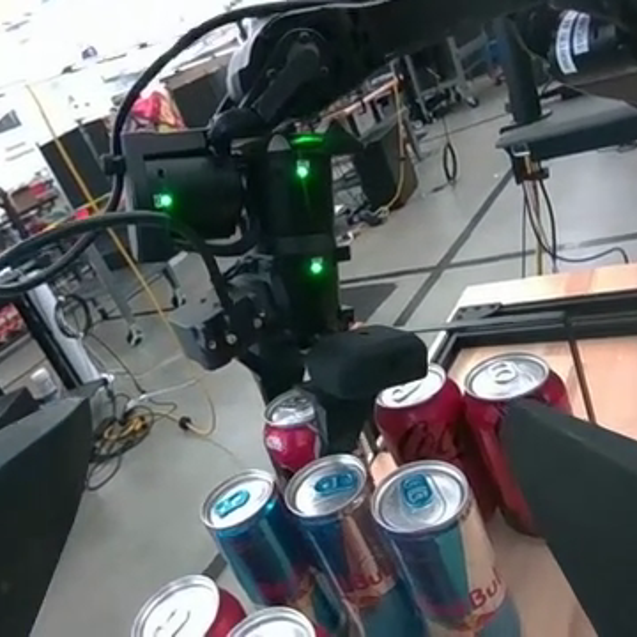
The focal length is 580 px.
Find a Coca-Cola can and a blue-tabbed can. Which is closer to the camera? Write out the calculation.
Coca-Cola can: at (195, 609), depth ≈ 31.4 cm
Blue-tabbed can: at (246, 515), depth ≈ 34.7 cm
Comparison: 31.4 < 34.7
Closer to the camera: Coca-Cola can
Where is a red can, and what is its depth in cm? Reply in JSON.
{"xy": [514, 377], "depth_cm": 37.0}
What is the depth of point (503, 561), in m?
0.397
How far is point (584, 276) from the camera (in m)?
0.749
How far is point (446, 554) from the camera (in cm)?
28.5
